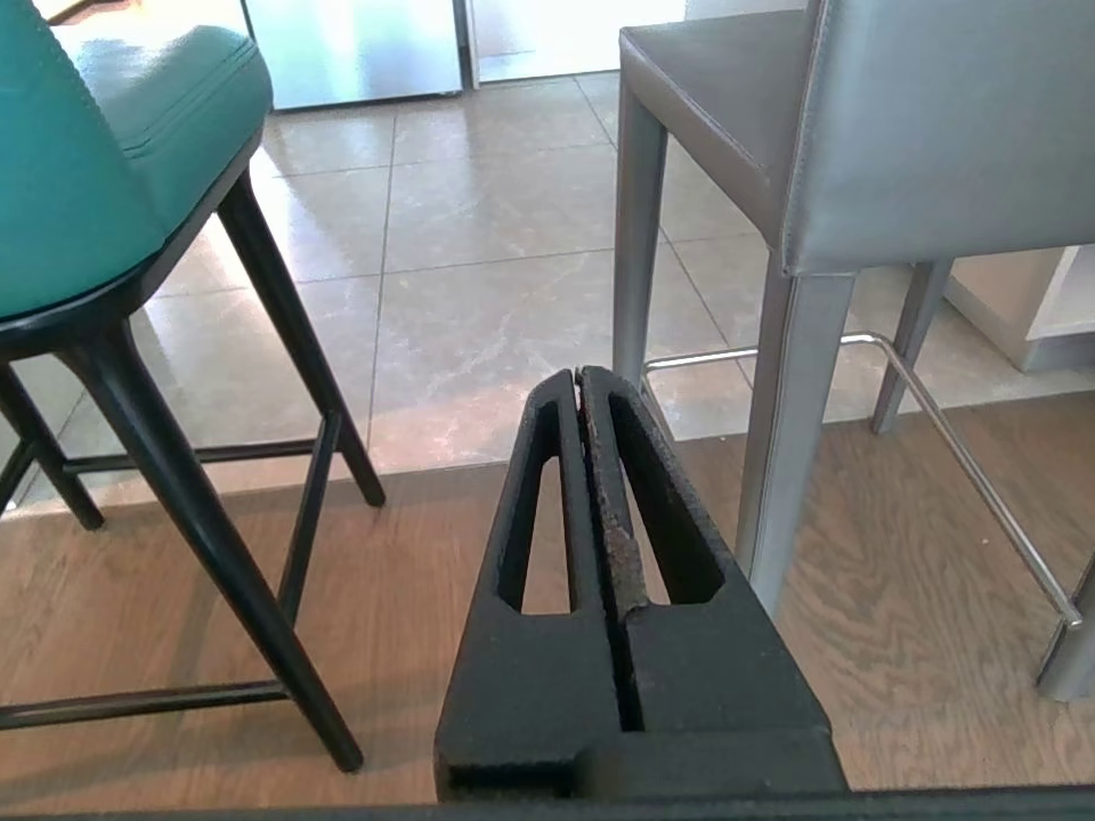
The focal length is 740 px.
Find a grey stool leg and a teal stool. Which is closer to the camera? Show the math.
Grey stool leg: pixel (804, 300), depth ≈ 42.5 cm
Teal stool: pixel (18, 163), depth ≈ 35.0 cm
Compare the depths: 35.0 < 42.5
Closer: teal stool
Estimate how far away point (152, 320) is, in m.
1.470
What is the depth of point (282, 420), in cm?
120.4
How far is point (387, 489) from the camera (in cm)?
107.5
